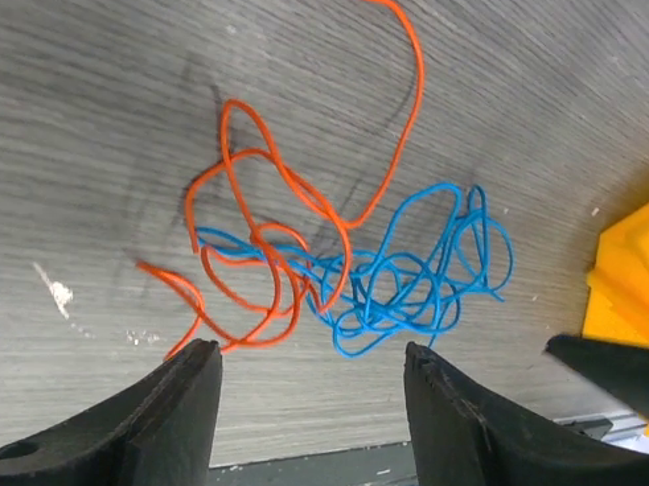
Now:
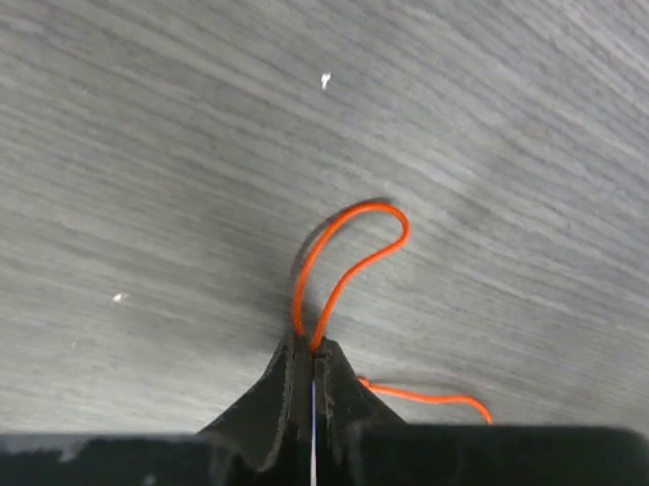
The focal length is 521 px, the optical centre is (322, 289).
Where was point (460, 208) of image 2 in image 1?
out of view
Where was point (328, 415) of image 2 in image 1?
on the gripper
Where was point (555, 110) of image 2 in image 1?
out of view
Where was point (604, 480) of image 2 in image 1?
on the gripper
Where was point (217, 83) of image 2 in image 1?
out of view
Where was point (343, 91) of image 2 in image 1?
out of view
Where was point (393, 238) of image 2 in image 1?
out of view
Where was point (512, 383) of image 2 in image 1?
[447, 2]
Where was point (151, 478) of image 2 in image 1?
on the gripper
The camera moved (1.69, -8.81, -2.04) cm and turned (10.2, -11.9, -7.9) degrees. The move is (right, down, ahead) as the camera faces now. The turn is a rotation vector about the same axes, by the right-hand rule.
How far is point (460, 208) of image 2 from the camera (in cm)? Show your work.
Match in image 1: out of view, so can't triangulate
Depth by eye ≈ 14.2 cm
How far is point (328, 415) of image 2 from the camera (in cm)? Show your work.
Match in image 1: it moves with the camera, so can't triangulate
Depth by eye ≈ 9.0 cm
